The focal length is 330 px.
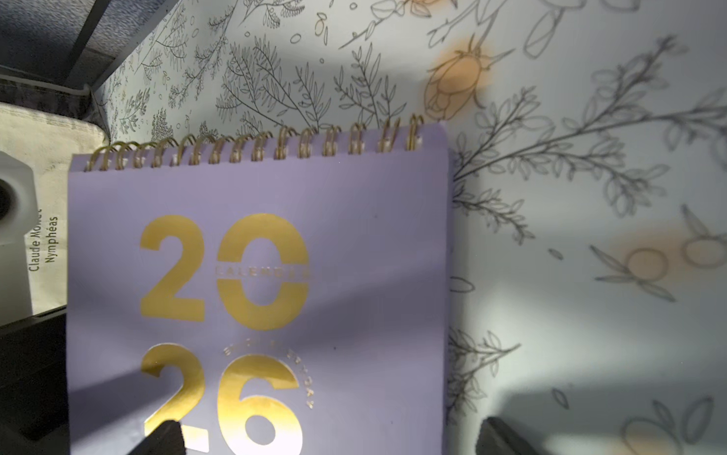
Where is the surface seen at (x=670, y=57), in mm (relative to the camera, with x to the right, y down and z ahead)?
(63, -33, 79)

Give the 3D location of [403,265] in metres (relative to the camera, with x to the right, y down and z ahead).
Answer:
(0.011, 0.010, 0.096)

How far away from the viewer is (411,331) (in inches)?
3.70

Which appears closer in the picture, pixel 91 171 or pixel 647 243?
pixel 647 243

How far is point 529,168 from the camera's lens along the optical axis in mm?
94

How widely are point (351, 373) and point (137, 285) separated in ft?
0.29

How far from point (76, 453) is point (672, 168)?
0.698 feet

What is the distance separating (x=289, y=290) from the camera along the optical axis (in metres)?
0.11

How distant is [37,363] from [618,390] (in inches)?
8.46

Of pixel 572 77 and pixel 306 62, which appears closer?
pixel 572 77

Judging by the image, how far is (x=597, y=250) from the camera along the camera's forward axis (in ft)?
0.28

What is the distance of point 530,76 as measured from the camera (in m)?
0.10

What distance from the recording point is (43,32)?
0.39 metres

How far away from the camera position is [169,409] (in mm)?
114

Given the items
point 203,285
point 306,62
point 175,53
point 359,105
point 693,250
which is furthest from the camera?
point 175,53

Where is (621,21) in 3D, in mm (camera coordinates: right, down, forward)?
(57, -43, 84)

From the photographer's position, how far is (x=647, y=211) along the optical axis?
79mm

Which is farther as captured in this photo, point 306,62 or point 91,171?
point 306,62

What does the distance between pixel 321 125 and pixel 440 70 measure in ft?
0.18

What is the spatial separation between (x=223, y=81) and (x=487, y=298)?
0.633 ft

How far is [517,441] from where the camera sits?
0.269 feet

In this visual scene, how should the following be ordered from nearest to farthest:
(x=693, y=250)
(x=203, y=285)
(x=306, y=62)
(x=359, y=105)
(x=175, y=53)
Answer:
(x=693, y=250) < (x=203, y=285) < (x=359, y=105) < (x=306, y=62) < (x=175, y=53)

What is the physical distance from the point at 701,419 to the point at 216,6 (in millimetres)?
273
